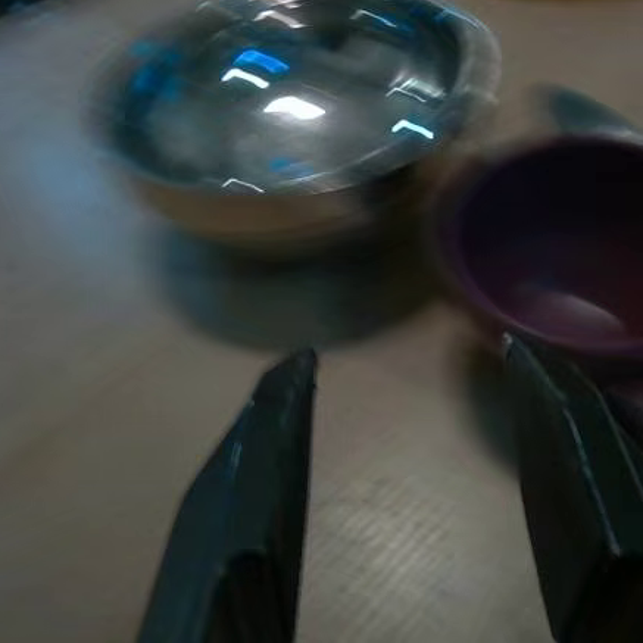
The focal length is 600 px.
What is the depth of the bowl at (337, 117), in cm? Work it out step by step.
Real size ≈ 16.9 cm
Opposite edges: (100, 117), (474, 117)
Size in the image = 474 − 100 = 374 px
Depth = focal length × real size ÷ size in the image = 600 × 16.9 ÷ 374 = 27.1 cm
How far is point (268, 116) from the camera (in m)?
0.30
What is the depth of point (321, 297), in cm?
26.4
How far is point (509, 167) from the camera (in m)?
0.23
